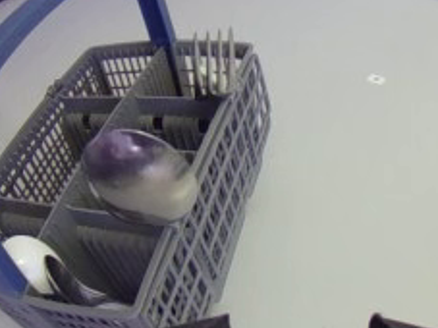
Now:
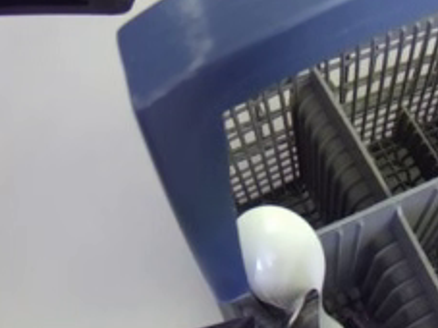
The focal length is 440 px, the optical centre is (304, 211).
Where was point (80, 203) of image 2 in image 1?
out of view
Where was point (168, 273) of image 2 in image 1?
out of view
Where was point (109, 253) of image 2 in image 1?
out of view
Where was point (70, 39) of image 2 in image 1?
out of view
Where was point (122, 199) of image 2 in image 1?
out of view
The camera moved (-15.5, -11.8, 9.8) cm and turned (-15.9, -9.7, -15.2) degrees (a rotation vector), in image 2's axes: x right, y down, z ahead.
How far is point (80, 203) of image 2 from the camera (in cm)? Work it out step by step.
Match in image 1: out of view, so can't triangulate
Depth ≈ 27.4 cm
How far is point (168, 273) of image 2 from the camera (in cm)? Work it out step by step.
Match in image 1: out of view, so can't triangulate
Depth ≈ 25.3 cm
